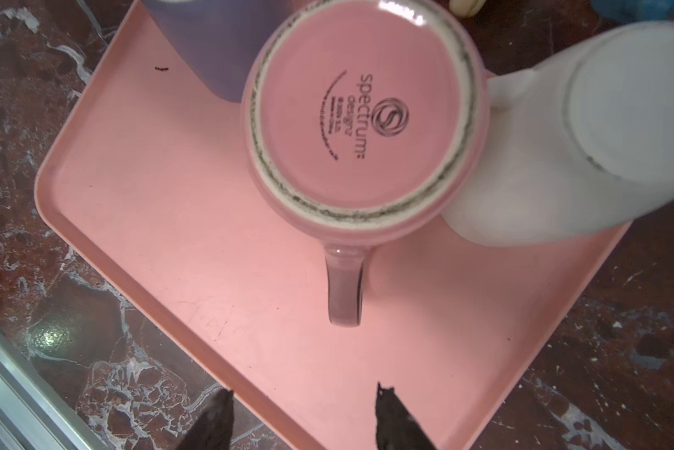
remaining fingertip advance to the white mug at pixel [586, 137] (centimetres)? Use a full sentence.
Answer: The approach-axis offset between the TCP and the white mug at pixel [586, 137] is 3.7 centimetres.
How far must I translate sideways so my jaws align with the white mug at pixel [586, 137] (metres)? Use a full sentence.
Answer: Lining my fingers up with the white mug at pixel [586, 137] takes a sideways move of 0.097 metres to the right.
